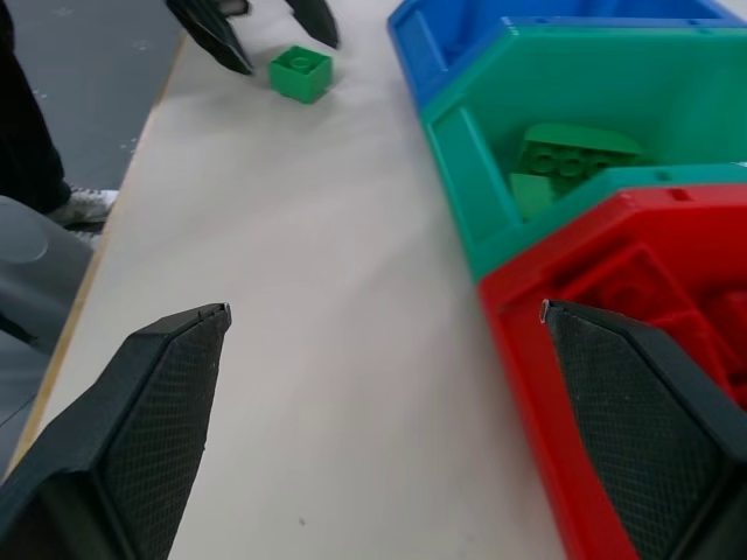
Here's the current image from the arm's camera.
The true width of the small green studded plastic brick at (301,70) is 42mm.
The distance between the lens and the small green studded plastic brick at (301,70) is 304mm.
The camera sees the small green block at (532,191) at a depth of 213mm.
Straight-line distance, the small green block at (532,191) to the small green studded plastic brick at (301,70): 179mm.
